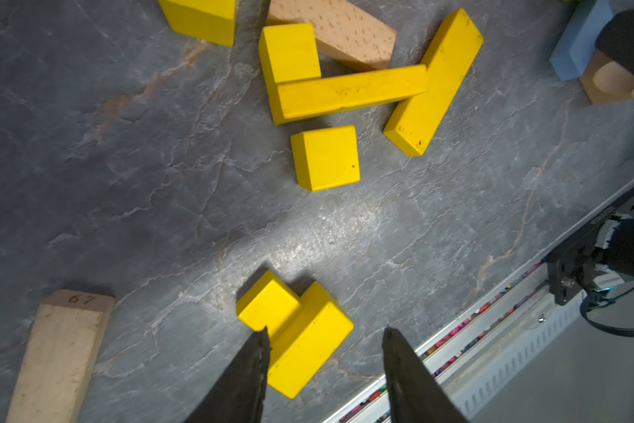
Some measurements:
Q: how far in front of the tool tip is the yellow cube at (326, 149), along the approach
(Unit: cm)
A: 6.8 cm or so.
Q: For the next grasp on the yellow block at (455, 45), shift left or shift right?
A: I'd say right.
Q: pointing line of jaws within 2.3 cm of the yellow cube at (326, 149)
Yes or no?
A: no
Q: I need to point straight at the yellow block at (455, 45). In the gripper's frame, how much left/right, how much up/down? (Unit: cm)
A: Move the gripper 9.3 cm to the right and 10.5 cm up.
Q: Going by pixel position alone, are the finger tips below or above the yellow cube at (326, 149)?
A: The finger tips appear below the yellow cube at (326, 149) in the 2D image.
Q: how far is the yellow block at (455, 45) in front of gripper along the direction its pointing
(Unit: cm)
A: 13.3 cm.
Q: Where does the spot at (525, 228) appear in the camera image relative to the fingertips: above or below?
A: The spot at (525, 228) appears above the fingertips in the camera image.
